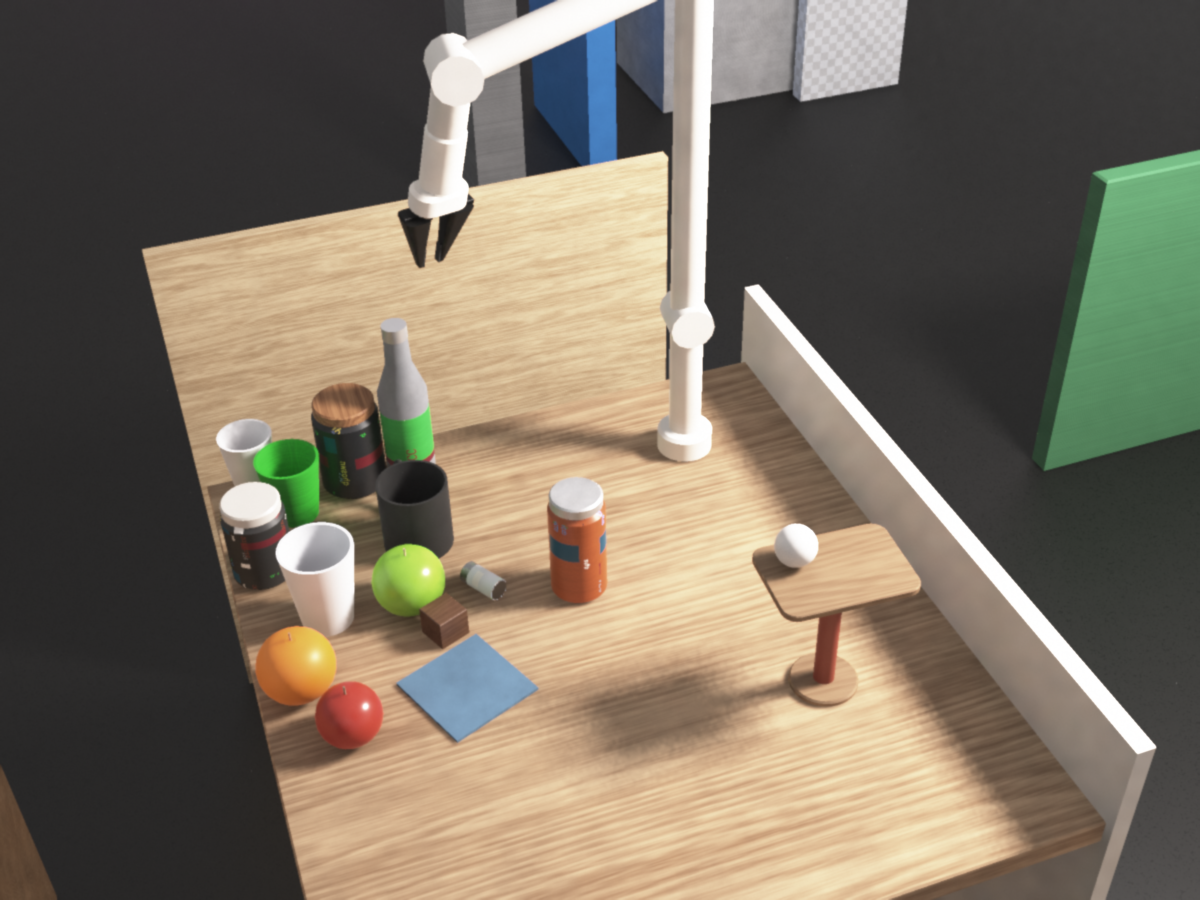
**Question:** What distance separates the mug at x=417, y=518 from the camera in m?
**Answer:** 1.65 m

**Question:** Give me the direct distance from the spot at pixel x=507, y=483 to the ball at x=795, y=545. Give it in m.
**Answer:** 0.50 m

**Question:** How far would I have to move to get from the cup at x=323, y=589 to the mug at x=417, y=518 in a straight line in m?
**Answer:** 0.15 m

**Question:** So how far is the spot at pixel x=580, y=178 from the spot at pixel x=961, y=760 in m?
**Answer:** 1.06 m

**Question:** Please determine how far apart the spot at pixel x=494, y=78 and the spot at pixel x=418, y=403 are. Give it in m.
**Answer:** 1.95 m

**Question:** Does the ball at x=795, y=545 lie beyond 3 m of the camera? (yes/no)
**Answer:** no

